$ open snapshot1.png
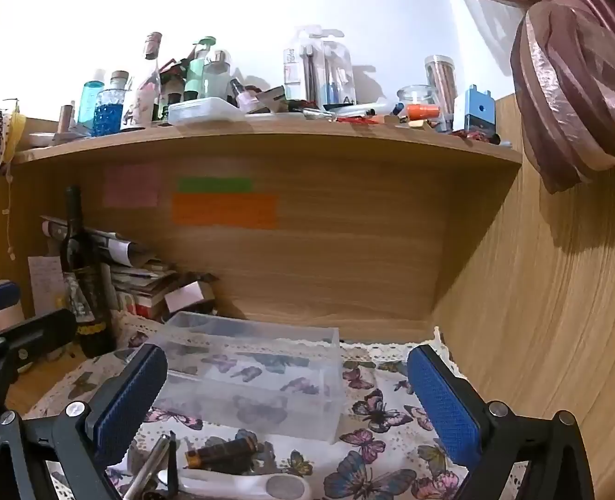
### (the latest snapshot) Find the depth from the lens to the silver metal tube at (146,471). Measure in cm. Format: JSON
{"answer_cm": 18.3}

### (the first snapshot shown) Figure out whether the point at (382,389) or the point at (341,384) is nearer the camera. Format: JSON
{"answer": "point at (341,384)"}

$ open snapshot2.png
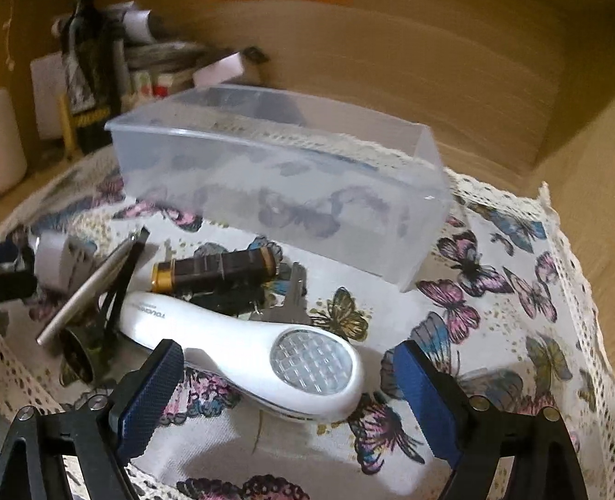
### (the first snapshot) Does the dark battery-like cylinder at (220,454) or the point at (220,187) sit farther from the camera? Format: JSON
{"answer": "point at (220,187)"}

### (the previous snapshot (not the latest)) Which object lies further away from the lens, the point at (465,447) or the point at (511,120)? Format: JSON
{"answer": "point at (511,120)"}

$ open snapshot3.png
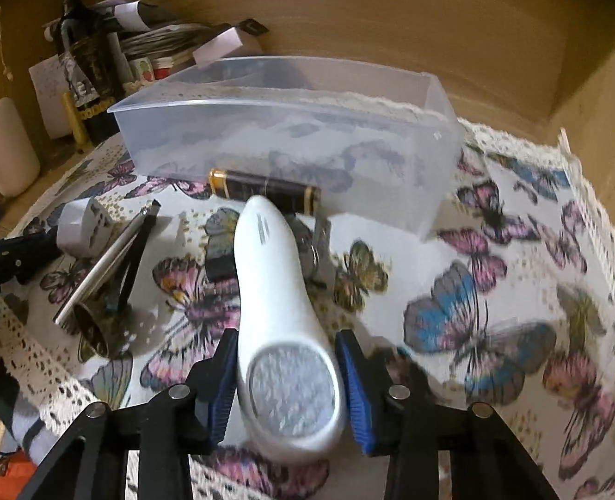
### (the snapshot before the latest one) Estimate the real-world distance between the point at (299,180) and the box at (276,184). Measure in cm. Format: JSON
{"answer_cm": 1.6}

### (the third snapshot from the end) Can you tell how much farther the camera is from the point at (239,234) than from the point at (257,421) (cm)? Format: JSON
{"answer_cm": 23.4}

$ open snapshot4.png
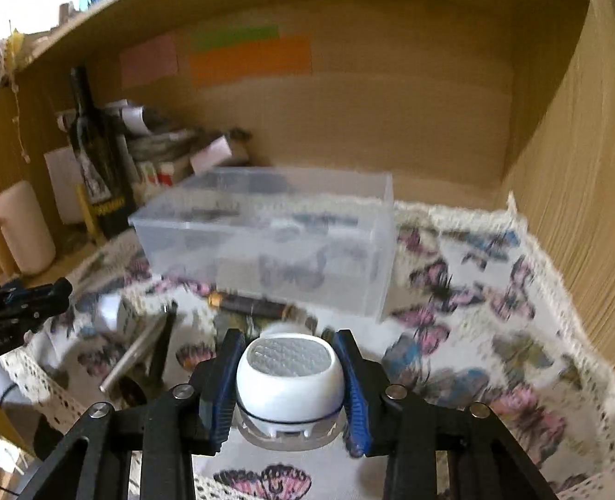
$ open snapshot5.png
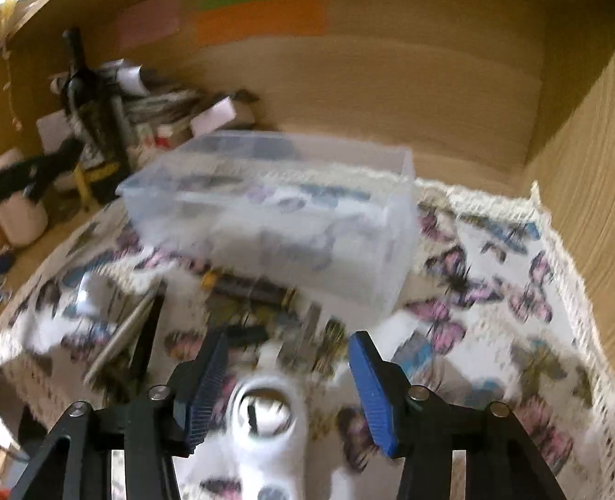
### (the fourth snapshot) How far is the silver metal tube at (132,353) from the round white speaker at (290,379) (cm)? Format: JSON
{"answer_cm": 17.7}

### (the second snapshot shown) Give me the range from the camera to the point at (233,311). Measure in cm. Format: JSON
{"answer_cm": 15.7}

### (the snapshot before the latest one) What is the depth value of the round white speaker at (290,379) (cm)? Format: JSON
{"answer_cm": 8.6}

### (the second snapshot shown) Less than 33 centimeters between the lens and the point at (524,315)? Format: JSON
{"answer": true}

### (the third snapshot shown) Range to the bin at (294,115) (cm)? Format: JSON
{"answer_cm": 14.6}

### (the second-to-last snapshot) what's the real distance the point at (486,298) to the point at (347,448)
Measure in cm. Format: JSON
{"answer_cm": 20.2}

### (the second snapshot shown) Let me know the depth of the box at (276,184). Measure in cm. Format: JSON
{"answer_cm": 17.2}

